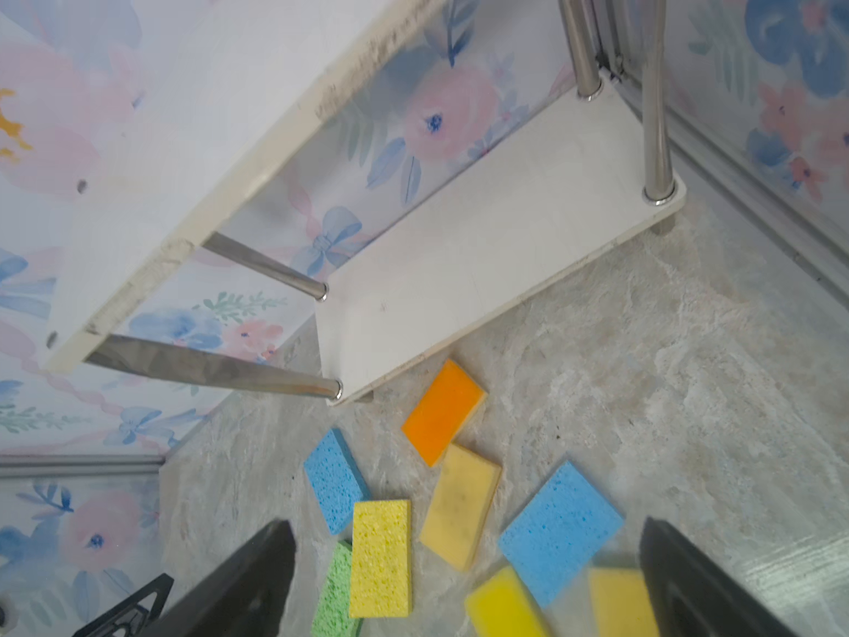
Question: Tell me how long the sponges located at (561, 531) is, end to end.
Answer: About 12.0 cm.

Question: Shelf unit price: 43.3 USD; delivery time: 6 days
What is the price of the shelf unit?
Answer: 43.3 USD

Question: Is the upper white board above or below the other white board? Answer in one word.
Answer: Above

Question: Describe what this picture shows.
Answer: Several colorful sponge-like rectangles lie on a grey mottled surface beside a white two-level shelf, with floral-patterned walls behind it and dark gripper fingers at the bottom edge.

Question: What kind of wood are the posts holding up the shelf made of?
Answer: The posts aren't wood; they look like shiny metal.

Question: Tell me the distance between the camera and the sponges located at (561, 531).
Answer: About 38.2 cm.

